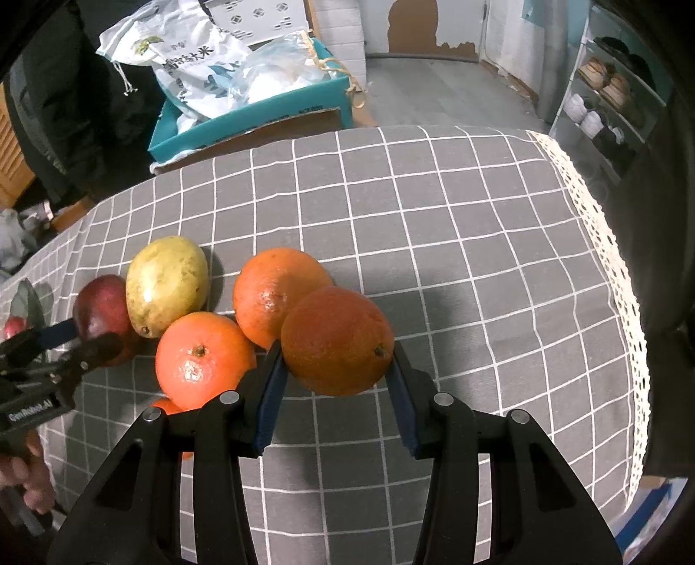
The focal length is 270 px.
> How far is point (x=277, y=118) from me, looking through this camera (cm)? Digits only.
35.9
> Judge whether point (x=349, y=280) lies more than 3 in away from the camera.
Yes.
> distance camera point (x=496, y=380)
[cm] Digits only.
14.5
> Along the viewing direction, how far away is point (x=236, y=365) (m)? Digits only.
0.137
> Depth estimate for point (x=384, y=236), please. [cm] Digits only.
20.0
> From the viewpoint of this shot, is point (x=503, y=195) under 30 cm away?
Yes.
